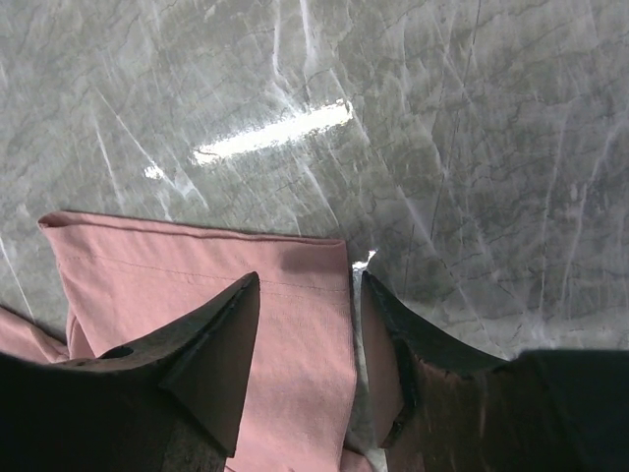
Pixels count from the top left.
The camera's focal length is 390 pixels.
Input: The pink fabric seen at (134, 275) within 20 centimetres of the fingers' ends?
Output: Yes.
